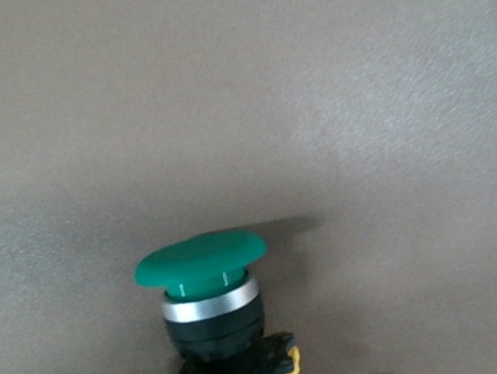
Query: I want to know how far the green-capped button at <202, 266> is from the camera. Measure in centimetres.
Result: 13.4
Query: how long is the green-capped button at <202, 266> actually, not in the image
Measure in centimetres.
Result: 3.9
